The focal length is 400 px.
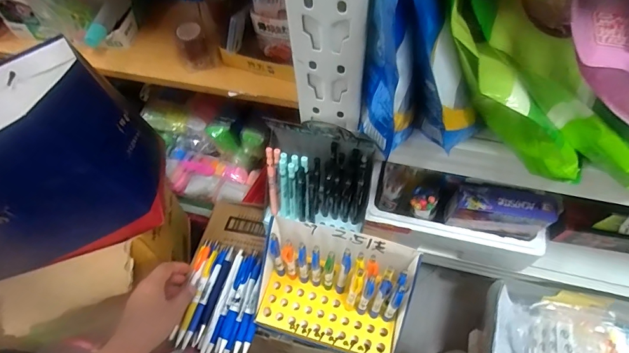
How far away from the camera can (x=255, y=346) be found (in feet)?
2.862

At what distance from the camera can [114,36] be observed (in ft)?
2.037

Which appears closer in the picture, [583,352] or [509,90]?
[509,90]

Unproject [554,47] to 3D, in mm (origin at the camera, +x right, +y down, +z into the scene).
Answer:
(226, -121, 374)

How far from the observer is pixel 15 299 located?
50.1 centimetres

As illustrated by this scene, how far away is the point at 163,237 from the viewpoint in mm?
618

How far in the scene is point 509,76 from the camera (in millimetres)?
367

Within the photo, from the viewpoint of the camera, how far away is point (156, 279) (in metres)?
0.498

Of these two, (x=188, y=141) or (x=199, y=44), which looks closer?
(x=199, y=44)

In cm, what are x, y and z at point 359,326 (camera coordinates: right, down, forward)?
(5.6, 18.8, 49.9)

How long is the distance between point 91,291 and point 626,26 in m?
0.647

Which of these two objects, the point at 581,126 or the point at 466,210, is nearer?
the point at 581,126

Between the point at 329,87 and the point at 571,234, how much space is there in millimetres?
581

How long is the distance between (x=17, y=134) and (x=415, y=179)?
0.549m

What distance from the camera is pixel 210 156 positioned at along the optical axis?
32.93 inches

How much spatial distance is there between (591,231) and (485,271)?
197mm

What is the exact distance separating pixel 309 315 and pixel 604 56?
409mm

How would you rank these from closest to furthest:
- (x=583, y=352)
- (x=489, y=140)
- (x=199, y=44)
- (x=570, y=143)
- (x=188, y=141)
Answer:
(x=570, y=143), (x=489, y=140), (x=199, y=44), (x=583, y=352), (x=188, y=141)

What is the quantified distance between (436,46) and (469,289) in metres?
0.706

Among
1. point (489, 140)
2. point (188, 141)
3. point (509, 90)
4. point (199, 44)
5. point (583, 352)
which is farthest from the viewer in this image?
point (188, 141)

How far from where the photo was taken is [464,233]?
2.272 feet

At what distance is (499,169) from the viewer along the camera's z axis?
50.4 cm

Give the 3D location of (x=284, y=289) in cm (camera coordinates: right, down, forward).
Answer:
(-3.9, 14.9, 52.0)
